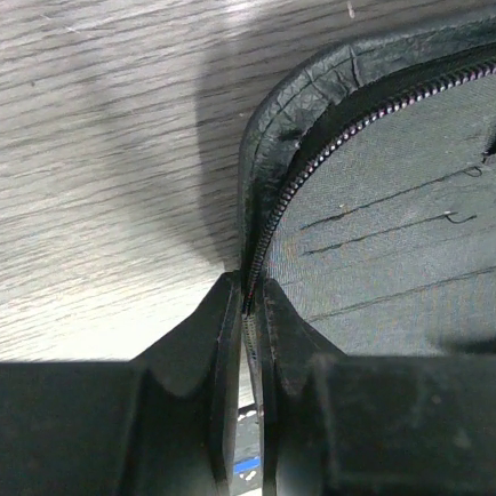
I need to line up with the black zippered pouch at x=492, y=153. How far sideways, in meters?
Right: 0.070 m
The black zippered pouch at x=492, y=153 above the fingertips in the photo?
Yes
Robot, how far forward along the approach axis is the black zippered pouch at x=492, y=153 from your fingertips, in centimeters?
About 2.1 cm
